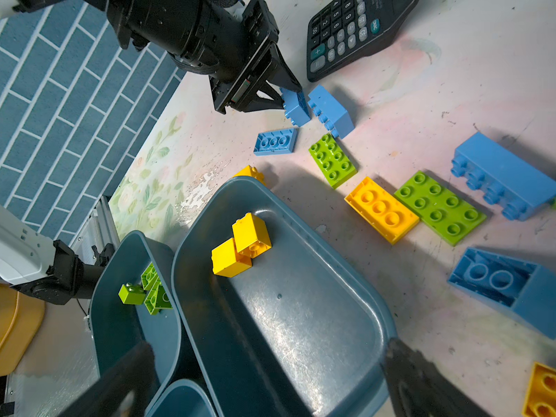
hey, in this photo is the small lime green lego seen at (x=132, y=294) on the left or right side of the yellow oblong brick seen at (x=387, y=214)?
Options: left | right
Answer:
left
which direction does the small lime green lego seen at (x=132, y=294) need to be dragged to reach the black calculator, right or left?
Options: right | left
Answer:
right
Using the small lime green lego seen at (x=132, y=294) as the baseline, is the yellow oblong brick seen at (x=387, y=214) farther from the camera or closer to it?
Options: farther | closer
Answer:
closer
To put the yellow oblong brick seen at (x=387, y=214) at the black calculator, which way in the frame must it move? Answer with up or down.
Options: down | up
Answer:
up
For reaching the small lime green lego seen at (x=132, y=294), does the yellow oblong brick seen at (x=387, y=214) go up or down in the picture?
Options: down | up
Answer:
down
